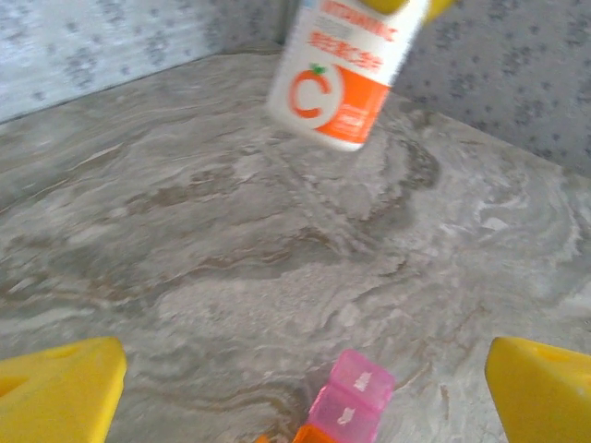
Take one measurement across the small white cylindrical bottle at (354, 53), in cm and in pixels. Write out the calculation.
True size ≈ 4.1 cm
Endpoints: (297, 19), (394, 78)
Size in the image = sqrt((394 - 297)^2 + (78 - 19)^2) = 114 px
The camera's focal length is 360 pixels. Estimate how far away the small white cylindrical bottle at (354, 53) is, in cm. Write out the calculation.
Distance from the camera = focal length * true size / size in the image = 360 * 4.1 / 114 = 12.9 cm
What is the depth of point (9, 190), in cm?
32.6
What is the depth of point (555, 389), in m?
0.074
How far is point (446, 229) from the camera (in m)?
0.398
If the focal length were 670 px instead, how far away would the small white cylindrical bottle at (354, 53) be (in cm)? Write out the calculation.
Distance from the camera = focal length * true size / size in the image = 670 * 4.1 / 114 = 24.1 cm
